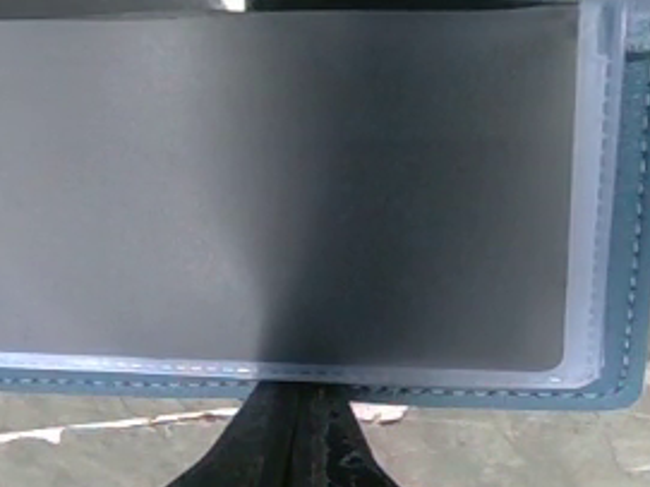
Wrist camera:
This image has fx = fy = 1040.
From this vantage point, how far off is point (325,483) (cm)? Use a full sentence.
The estimated depth of point (325,483) from the camera is 9.8 centimetres.
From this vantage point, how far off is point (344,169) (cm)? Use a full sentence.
The estimated depth of point (344,169) from the camera is 10.8 centimetres.
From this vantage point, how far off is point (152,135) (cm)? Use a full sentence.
The estimated depth of point (152,135) from the camera is 10.9 centimetres.
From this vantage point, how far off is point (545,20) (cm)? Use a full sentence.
The estimated depth of point (545,20) from the camera is 9.4 centimetres.
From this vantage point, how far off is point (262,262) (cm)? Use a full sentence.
The estimated depth of point (262,262) from the camera is 11.9 centimetres.
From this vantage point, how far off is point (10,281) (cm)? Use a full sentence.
The estimated depth of point (10,281) from the camera is 12.8 centimetres.
